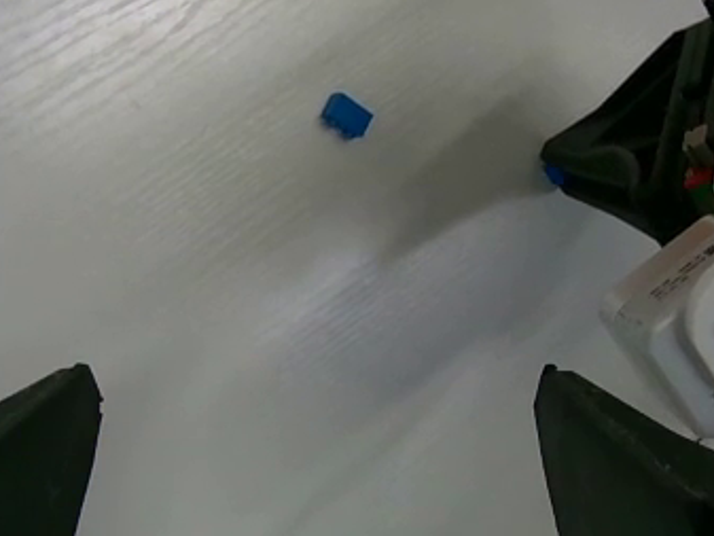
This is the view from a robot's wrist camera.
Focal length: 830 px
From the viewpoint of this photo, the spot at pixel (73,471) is 13.7 cm away.
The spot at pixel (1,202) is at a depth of 25.9 cm.
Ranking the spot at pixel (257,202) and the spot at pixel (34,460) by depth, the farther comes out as the spot at pixel (257,202).
